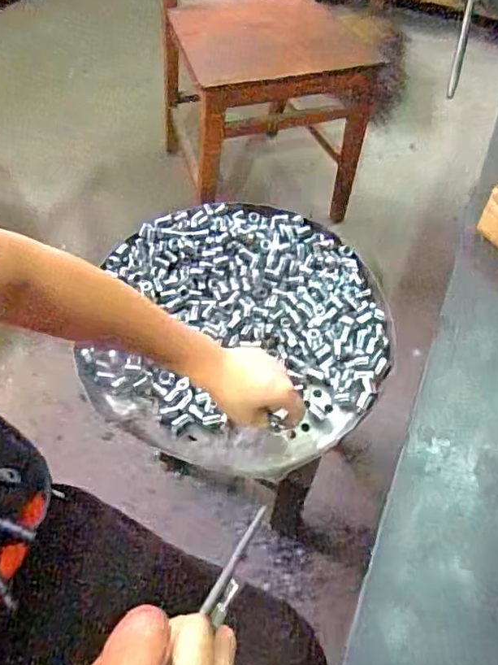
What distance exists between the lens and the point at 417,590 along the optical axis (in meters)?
0.365

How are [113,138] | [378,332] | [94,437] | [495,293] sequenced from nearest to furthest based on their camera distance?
1. [495,293]
2. [378,332]
3. [94,437]
4. [113,138]

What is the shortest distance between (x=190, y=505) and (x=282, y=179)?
863mm

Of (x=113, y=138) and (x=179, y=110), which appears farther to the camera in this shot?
(x=113, y=138)

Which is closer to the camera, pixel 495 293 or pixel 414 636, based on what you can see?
pixel 414 636

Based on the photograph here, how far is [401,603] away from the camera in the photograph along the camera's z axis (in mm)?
361

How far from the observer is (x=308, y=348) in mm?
676

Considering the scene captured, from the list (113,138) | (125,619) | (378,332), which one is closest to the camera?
(125,619)

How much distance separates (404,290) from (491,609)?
36.64 inches

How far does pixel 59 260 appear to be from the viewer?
40.8cm

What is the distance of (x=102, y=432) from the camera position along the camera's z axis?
3.344 feet

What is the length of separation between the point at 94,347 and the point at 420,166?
132.1 centimetres

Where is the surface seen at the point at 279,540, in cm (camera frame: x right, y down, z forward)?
(4.8, 31.5, 94.2)

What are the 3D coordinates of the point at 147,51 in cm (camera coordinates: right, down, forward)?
(-25.1, -69.5, 119.7)

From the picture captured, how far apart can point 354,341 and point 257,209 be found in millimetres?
252

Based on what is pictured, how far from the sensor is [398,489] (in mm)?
403

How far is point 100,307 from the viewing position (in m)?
0.435

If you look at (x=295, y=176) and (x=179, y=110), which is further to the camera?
(x=295, y=176)

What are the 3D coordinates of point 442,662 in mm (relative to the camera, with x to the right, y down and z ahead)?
(107, 176, 346)

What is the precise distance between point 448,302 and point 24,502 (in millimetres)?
399

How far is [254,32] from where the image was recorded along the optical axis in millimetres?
1095

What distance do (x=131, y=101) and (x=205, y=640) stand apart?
4.287ft

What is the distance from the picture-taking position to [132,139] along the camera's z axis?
1406 millimetres
